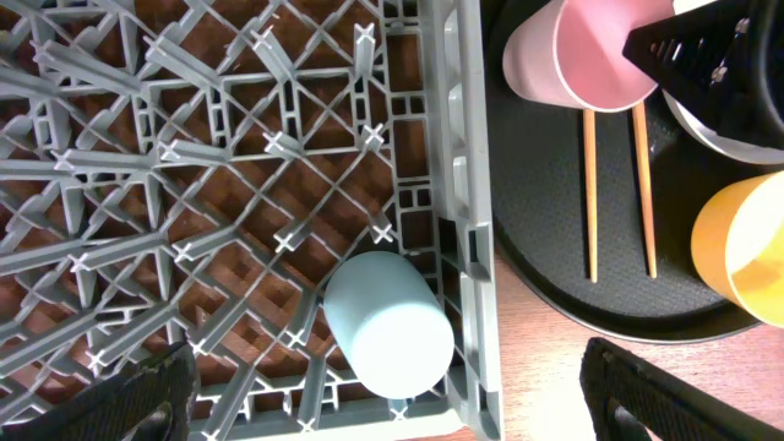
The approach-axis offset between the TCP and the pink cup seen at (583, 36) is 0.203 meters.
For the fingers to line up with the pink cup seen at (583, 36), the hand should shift 0.120 meters right.
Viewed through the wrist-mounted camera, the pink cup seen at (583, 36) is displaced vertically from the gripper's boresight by 0.068 meters up.
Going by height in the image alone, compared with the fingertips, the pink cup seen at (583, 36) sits higher.
